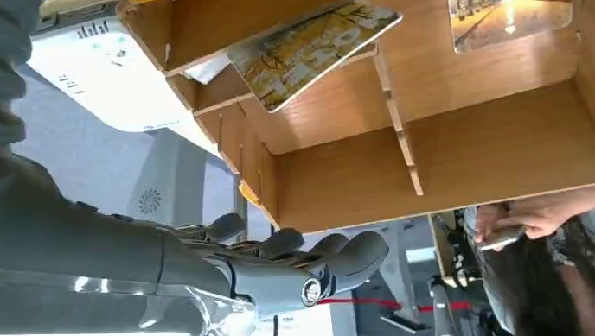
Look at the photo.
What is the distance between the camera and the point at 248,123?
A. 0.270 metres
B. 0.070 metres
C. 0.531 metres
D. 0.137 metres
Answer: A
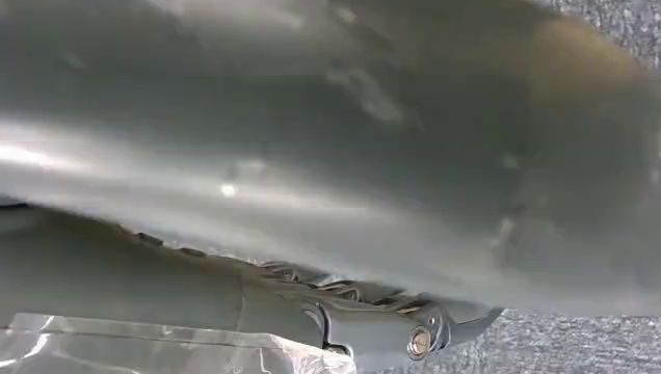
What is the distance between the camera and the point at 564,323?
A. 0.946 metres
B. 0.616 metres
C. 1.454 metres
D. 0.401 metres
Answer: B
